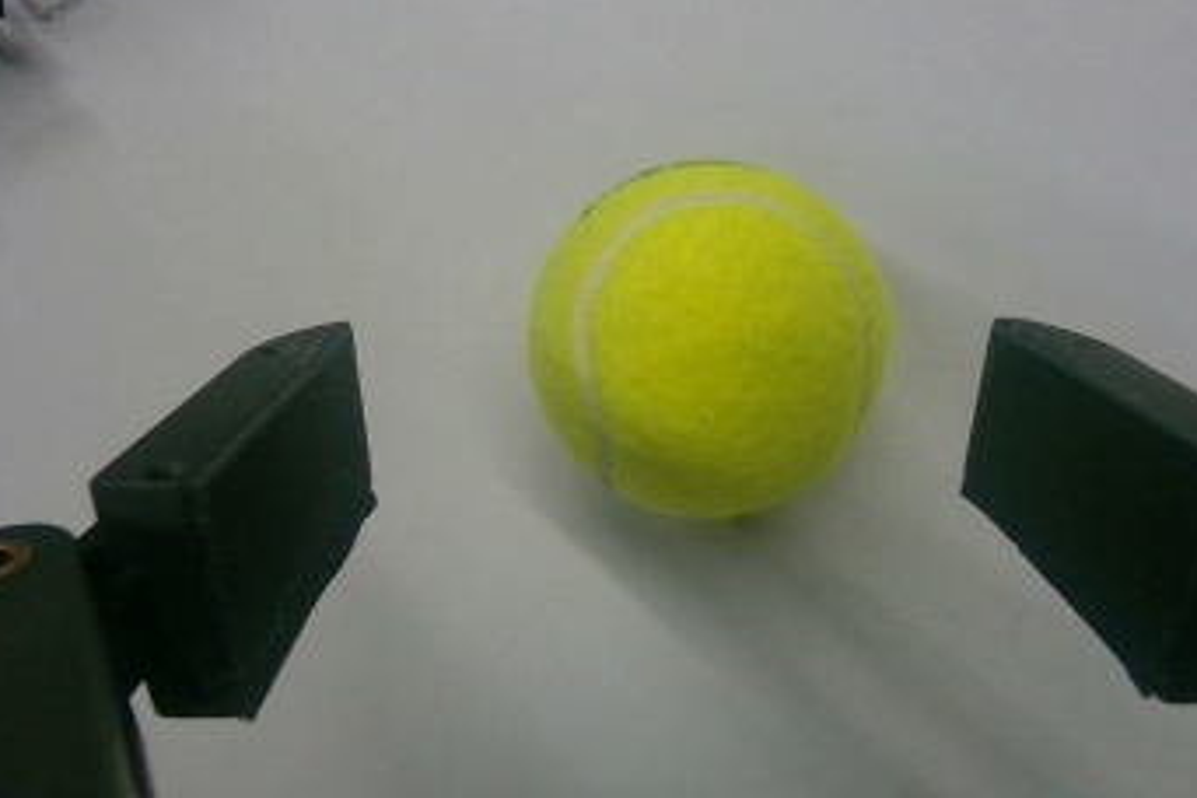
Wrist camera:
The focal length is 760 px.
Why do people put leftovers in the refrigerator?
The cold slows the growth of bacteria, so the food stays fresh for longer.

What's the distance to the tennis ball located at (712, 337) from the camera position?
Approximately 11.1 centimetres.

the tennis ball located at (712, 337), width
Something like 6.0 centimetres.

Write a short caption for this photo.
A bright yellow tennis ball rests on a pale surface between two dark gripper jaws.

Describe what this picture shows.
It shows a fuzzy yellow ball with a pale curved seam on a plain whitish surface, with a dark gripper jaw on either side.

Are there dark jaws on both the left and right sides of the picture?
Yes, there is a dark jaw on each side.

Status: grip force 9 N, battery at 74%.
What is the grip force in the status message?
9 N

